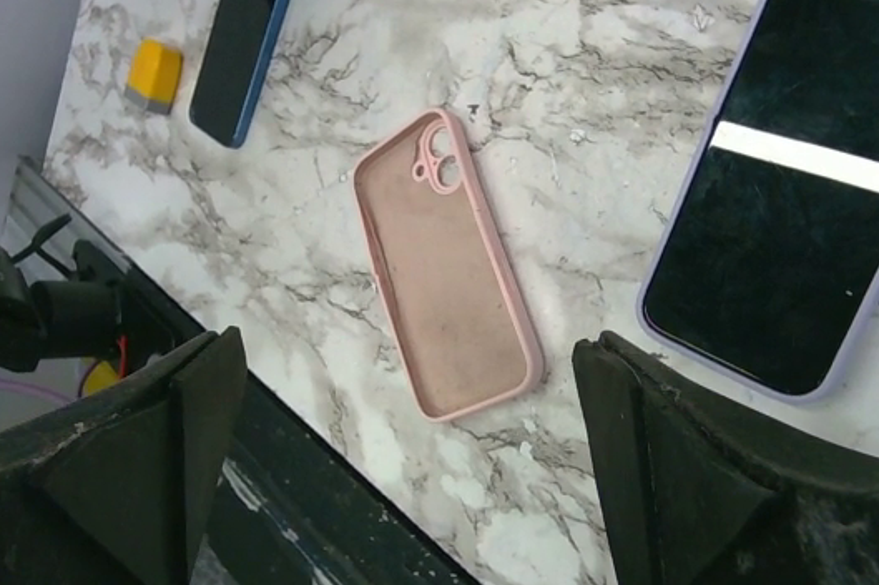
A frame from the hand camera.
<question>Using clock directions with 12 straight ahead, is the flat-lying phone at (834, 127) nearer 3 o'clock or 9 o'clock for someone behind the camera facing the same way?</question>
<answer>3 o'clock</answer>
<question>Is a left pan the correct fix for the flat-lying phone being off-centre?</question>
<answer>no</answer>
